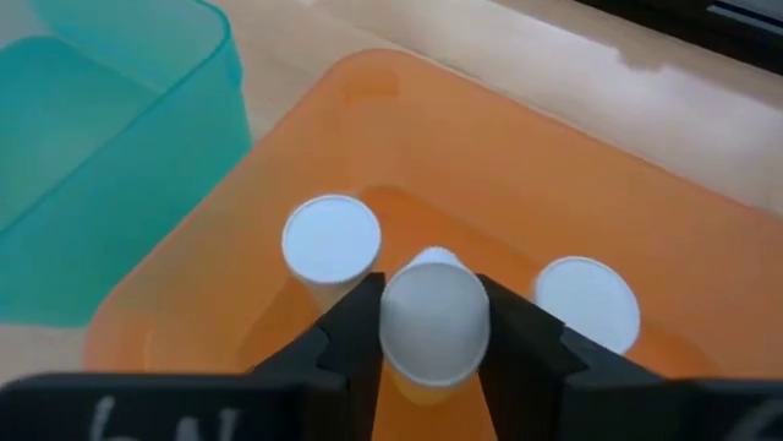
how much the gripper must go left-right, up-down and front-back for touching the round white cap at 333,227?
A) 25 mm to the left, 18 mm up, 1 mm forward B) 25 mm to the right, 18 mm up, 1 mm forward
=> A
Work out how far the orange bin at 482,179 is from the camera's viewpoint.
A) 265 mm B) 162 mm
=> B
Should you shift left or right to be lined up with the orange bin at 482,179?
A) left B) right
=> B
